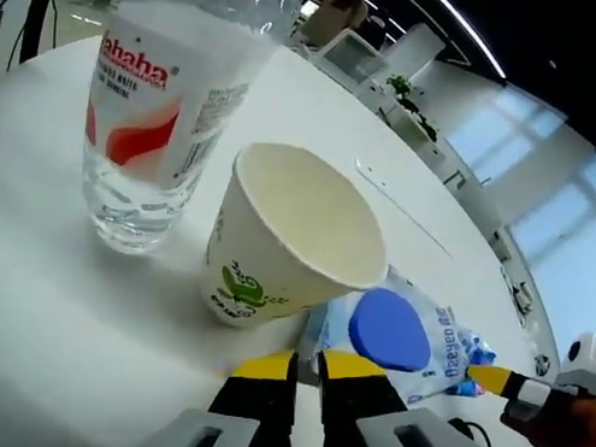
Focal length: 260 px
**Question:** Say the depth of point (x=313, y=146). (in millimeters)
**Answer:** 333 millimeters

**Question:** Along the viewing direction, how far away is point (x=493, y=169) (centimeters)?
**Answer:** 259.8 centimeters

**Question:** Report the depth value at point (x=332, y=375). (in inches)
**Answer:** 3.2 inches

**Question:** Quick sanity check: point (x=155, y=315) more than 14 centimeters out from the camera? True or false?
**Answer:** False

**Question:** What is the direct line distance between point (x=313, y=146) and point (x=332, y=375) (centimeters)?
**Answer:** 29.8 centimeters

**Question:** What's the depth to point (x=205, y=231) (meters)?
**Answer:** 0.156 meters

